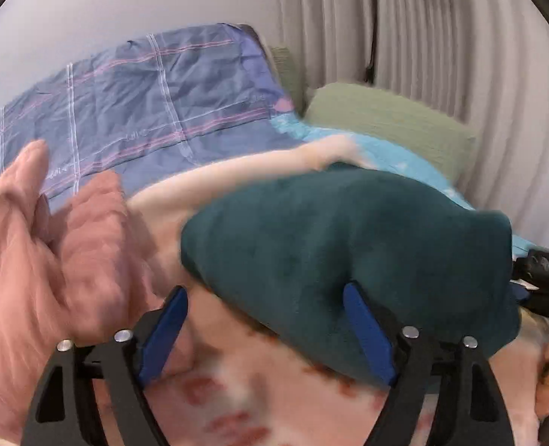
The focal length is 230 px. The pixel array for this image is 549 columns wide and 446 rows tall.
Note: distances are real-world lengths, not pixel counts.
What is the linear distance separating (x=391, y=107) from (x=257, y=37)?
1.796 feet

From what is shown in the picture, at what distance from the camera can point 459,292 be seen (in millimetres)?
72

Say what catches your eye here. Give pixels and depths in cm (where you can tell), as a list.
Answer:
- pink quilted garment [45, 252]
- dark teal fleece garment [347, 245]: 11.1 cm
- blue checked duvet [140, 101]: 50.9 cm

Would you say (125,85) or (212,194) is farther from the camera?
(125,85)

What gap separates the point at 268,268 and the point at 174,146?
0.524 m

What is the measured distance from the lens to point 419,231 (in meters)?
0.091

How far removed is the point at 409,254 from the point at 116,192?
261 millimetres

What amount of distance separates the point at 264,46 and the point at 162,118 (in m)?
0.470

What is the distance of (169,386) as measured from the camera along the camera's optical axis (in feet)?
0.387

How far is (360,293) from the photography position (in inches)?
3.68

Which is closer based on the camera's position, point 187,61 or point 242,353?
point 242,353

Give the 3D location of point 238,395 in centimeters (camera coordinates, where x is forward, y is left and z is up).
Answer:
(11.6, 2.2, -11.0)

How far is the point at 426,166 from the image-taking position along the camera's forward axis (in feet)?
1.290

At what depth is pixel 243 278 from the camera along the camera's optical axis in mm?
156

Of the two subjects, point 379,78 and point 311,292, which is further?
point 379,78

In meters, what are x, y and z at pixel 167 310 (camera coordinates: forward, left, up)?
(0.082, 0.043, -0.036)

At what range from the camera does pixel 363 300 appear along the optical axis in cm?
8.9

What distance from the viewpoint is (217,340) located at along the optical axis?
16.2 cm
